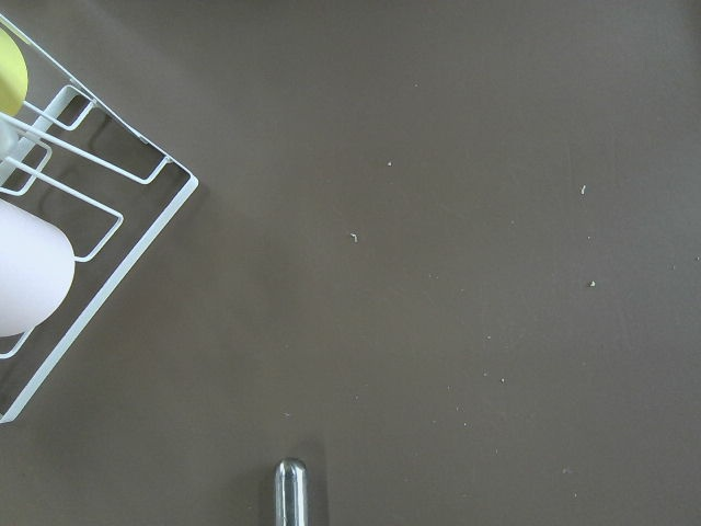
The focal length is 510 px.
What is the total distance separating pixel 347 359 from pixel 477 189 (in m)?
0.161

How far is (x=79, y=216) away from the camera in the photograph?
0.392 metres

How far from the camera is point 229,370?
372 mm

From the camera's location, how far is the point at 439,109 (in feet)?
1.306

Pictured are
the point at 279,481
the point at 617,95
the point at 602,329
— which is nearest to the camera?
the point at 279,481

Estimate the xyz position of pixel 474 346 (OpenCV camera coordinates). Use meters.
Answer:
(0.090, 0.058, 0.369)

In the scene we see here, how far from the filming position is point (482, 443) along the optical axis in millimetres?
358

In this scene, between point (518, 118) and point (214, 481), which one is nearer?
point (214, 481)

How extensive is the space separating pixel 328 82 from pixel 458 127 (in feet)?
0.357

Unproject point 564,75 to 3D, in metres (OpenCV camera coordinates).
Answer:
(0.167, -0.150, 0.399)

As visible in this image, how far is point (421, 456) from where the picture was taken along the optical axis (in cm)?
35.8

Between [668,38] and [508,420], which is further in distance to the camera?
[668,38]

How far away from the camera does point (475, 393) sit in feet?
1.193

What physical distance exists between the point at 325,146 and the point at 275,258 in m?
0.096

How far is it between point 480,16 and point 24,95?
0.339 m

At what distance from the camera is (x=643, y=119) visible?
39.1cm

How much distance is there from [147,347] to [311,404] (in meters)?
0.129

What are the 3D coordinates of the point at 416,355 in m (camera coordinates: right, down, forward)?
(0.048, 0.065, 0.369)

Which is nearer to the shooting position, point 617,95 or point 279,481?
point 279,481

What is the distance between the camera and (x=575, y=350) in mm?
366

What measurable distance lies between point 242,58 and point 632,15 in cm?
31.4

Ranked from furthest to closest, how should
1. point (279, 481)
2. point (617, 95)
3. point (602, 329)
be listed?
1. point (617, 95)
2. point (602, 329)
3. point (279, 481)

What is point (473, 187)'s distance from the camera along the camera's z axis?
15.25 inches
